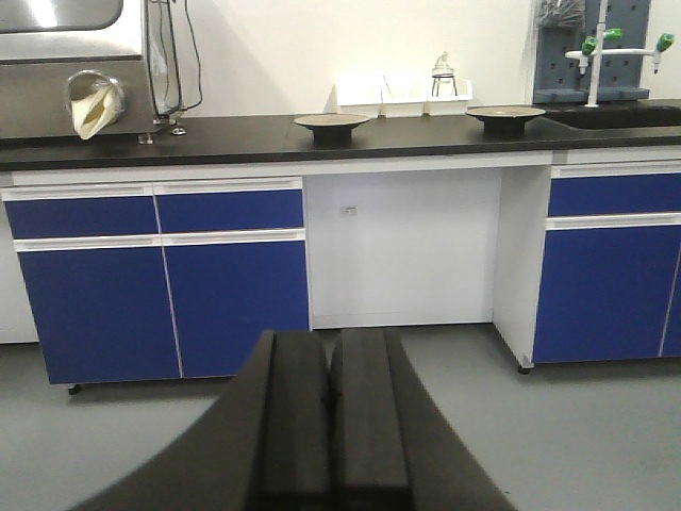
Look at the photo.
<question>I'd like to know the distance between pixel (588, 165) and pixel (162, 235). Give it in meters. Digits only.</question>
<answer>1.16</answer>
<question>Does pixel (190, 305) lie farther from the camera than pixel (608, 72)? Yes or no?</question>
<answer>No</answer>
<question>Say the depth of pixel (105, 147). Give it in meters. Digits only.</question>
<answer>1.47</answer>
